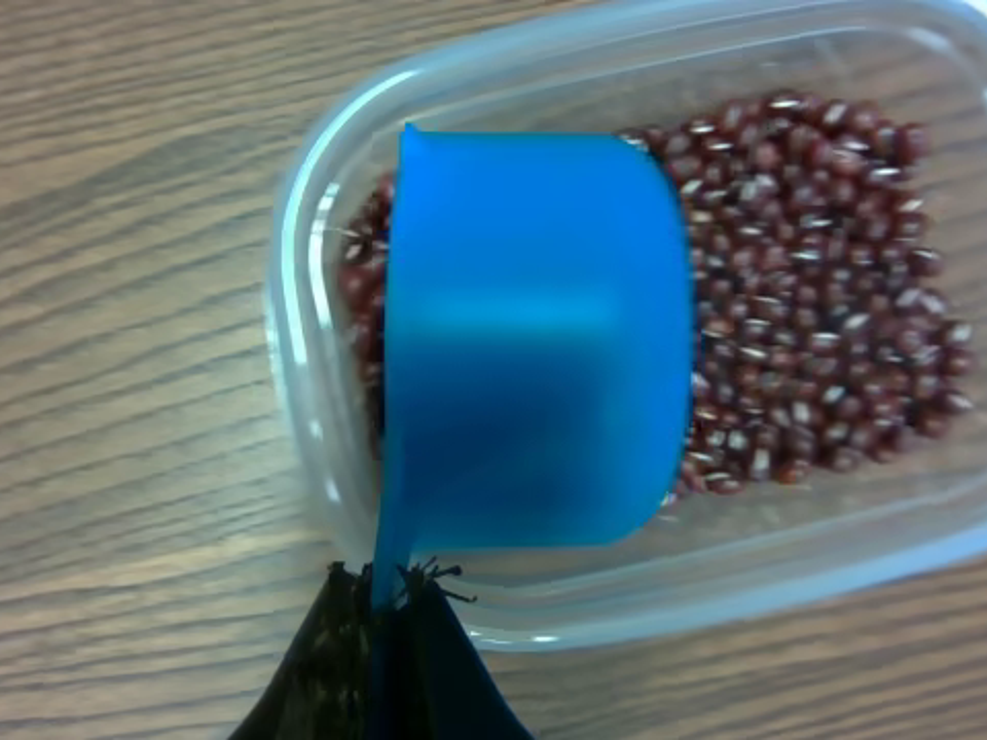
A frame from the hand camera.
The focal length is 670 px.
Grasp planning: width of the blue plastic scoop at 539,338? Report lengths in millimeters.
Close to 48 mm.
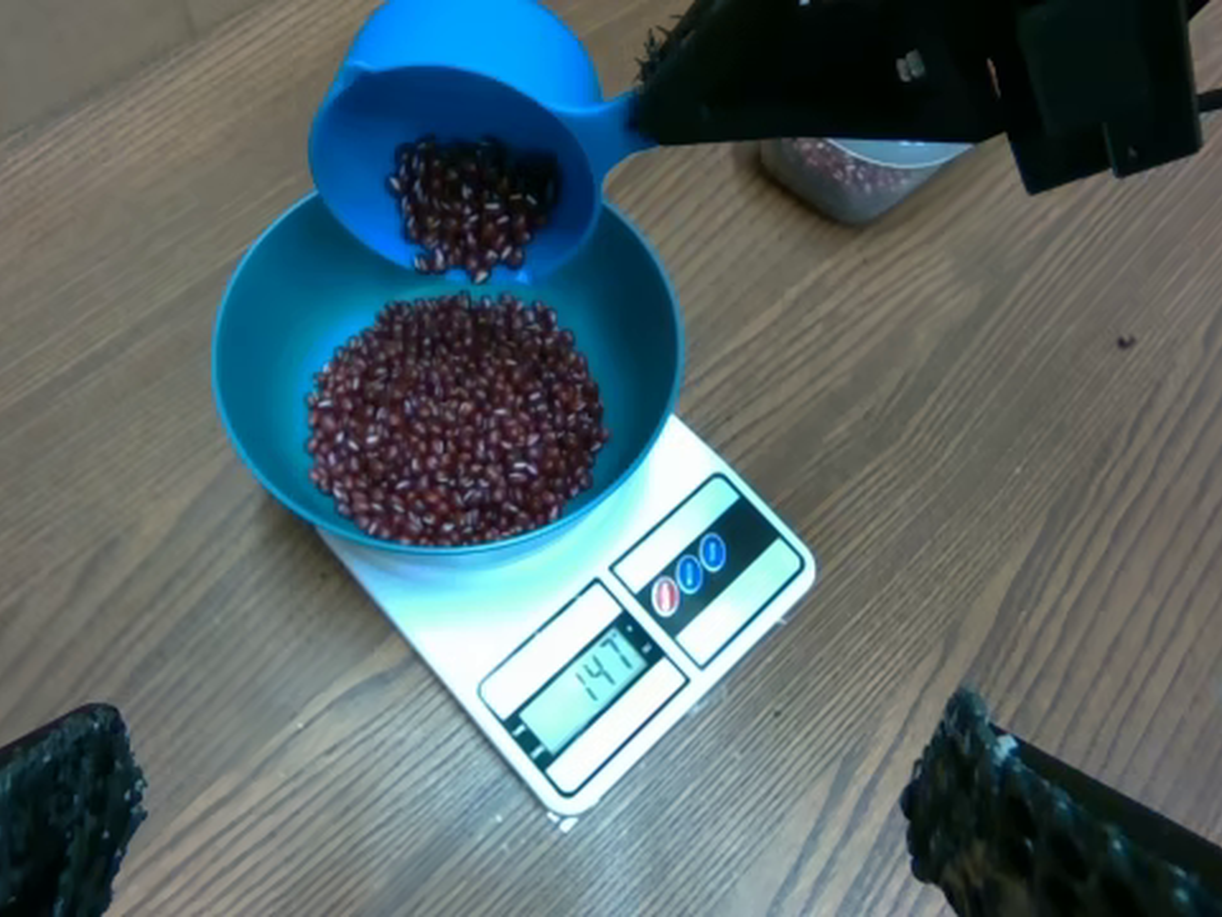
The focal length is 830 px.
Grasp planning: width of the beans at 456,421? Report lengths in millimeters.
Close to 120 mm.
